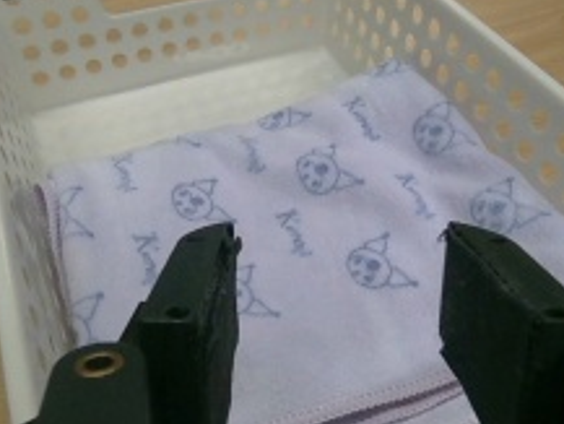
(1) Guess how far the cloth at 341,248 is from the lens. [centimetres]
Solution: 23.2
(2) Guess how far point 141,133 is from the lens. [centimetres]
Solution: 31.9
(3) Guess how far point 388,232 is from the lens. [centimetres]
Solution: 23.7
